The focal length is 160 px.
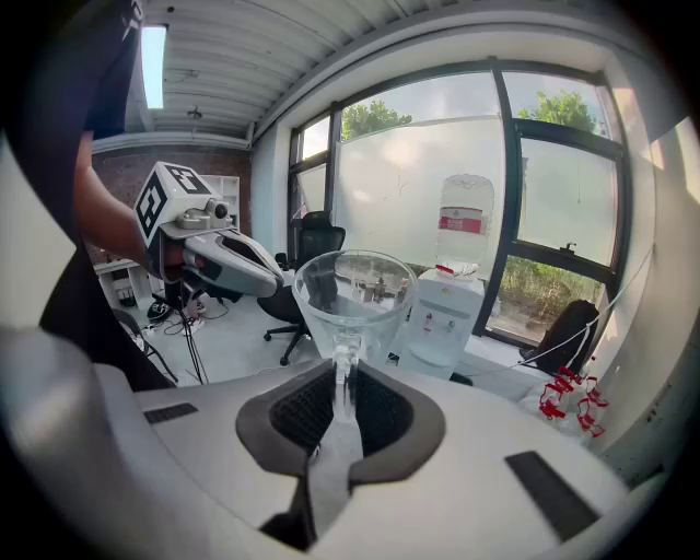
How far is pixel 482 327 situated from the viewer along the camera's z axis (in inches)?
39.17

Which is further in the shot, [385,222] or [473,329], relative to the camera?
[385,222]

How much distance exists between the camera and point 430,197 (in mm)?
1214

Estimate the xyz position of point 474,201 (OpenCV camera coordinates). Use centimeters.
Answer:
(51.9, -31.5, 56.0)

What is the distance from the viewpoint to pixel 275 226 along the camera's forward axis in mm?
2387

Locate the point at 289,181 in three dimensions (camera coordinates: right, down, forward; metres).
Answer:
(-0.966, -1.528, 2.325)

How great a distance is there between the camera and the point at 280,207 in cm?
235.9

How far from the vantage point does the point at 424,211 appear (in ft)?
4.165

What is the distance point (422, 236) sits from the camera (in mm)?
1324

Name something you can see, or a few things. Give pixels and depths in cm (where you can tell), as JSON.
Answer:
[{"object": "clear plastic cup", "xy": [352, 286]}, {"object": "red label", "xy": [464, 223], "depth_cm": 59.9}]

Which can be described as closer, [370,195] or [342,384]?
[342,384]

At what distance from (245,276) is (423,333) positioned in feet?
2.872

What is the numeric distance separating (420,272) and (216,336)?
2.049 meters

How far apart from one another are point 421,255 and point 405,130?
1.174 metres

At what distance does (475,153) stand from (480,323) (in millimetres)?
1273

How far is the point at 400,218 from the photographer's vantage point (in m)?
1.417

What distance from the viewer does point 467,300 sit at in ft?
2.015

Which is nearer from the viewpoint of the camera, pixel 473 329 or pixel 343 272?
pixel 343 272
